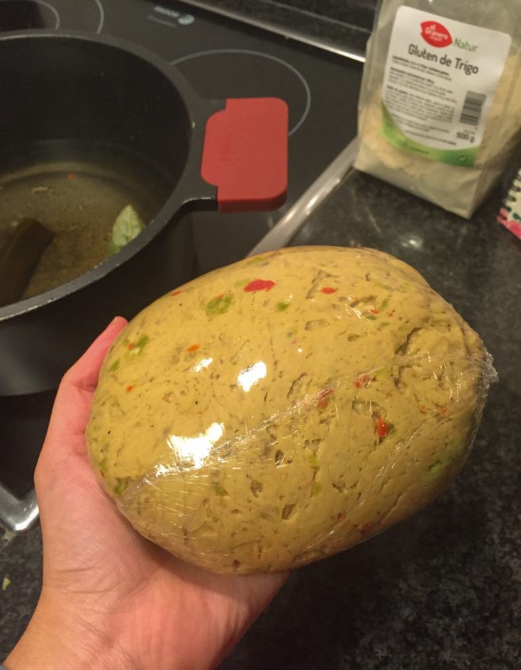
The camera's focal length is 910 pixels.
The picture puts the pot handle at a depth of 68.4 cm.
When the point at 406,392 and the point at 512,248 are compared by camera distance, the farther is the point at 512,248.
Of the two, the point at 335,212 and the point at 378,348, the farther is the point at 335,212.
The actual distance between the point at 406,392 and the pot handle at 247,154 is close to 25.1 cm.
